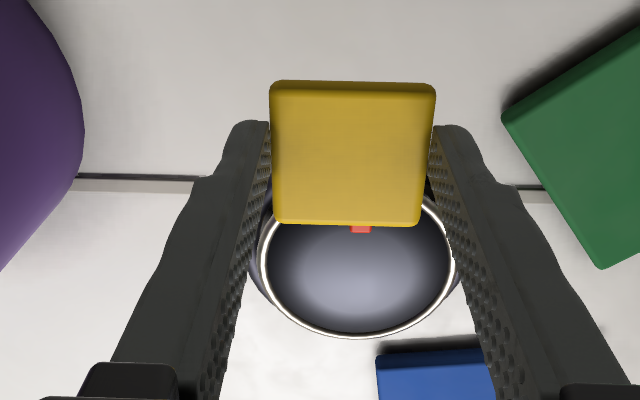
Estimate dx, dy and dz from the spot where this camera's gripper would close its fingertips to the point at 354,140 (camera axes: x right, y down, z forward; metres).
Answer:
(0.001, -0.001, -0.005)

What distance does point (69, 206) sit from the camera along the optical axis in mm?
316

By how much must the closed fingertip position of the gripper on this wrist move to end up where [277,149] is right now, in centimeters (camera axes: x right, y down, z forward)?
(-2.3, 0.1, -0.3)

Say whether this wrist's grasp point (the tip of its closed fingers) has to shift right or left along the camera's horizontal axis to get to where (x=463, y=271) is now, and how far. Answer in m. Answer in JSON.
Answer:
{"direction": "right", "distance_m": 0.023}

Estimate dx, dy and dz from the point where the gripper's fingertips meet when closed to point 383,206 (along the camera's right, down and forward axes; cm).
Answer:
(1.1, 1.9, 0.7)

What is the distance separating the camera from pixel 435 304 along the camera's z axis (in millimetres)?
319

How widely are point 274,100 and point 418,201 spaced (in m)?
0.057

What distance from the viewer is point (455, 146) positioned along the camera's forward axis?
14.8 cm

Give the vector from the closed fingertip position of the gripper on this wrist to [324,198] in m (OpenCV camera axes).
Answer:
(-0.008, 0.016, 0.006)

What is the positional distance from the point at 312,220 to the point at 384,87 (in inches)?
1.98

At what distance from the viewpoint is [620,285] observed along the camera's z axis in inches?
13.24

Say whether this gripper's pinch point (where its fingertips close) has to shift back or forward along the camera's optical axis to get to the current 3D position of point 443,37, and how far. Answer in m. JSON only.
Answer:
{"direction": "forward", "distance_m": 0.093}

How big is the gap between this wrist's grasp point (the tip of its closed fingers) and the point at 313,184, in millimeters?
17

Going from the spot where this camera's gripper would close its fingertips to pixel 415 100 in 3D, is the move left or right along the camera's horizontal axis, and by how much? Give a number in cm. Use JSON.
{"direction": "right", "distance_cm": 1.8}

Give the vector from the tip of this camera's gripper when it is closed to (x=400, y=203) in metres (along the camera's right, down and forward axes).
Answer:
(0.017, 0.018, 0.006)

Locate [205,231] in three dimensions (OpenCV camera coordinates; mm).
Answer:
(-24, 6, 109)

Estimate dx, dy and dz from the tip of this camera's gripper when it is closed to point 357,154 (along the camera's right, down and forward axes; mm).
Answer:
(2, 3, -3)

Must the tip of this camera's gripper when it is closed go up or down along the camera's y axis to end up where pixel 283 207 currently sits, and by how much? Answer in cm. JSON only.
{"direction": "down", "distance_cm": 1.9}

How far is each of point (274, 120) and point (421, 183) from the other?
51 mm

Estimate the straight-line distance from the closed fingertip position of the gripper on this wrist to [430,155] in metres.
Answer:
0.025
